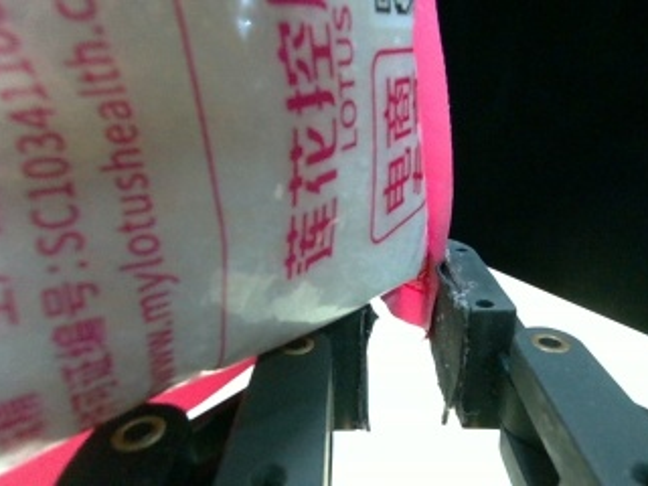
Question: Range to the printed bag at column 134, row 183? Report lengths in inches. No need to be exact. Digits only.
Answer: 2

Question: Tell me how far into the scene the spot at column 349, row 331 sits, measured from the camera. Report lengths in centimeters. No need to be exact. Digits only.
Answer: 8

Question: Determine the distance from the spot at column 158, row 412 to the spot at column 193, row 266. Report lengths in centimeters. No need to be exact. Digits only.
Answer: 2

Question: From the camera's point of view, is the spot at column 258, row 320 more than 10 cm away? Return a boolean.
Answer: false

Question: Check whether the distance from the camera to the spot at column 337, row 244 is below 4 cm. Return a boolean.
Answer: false

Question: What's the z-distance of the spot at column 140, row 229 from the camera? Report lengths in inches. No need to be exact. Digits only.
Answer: 2

